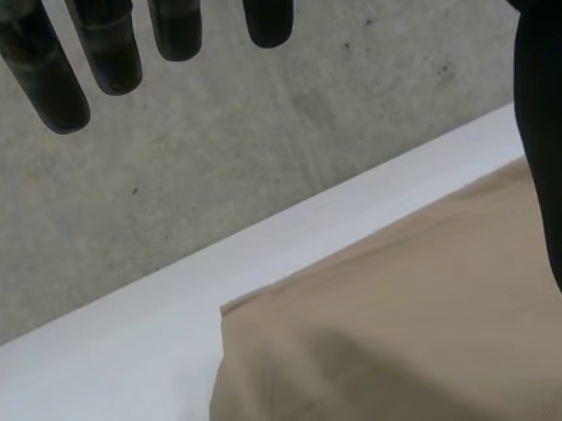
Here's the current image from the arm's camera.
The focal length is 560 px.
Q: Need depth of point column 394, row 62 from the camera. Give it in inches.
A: 28.6 in
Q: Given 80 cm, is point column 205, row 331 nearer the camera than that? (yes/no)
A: yes
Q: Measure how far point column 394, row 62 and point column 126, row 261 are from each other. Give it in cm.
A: 41.7 cm
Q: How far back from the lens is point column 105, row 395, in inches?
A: 15.7 in
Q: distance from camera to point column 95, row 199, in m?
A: 0.671 m
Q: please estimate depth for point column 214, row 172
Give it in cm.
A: 69.7 cm
